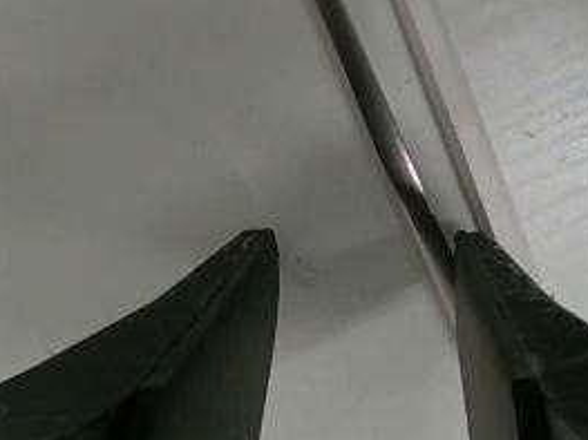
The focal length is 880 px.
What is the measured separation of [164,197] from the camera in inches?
5.91

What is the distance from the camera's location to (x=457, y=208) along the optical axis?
151mm

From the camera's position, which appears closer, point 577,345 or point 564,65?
point 577,345

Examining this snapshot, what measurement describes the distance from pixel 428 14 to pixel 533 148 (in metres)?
0.030

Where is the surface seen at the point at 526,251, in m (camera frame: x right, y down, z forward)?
(0.042, 0.006, 0.154)

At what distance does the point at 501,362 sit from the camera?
0.088 meters

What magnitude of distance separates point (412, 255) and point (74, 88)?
0.063 metres

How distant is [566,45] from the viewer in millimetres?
137

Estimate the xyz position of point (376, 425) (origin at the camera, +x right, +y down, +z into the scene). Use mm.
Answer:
(16, 39, 171)

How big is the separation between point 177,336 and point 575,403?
44 mm

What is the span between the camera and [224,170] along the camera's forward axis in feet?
0.485

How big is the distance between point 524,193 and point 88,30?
7.7 cm

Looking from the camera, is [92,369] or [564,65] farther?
[564,65]

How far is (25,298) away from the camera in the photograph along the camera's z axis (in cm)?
15.9

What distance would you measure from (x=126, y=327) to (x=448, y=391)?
3.29 inches

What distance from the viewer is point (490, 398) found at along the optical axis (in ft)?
0.306

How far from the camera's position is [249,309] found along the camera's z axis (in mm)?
126

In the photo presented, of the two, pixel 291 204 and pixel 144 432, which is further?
pixel 291 204

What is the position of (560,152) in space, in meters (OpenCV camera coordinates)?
(0.046, -0.011, 0.146)

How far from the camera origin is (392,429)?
17.2 cm
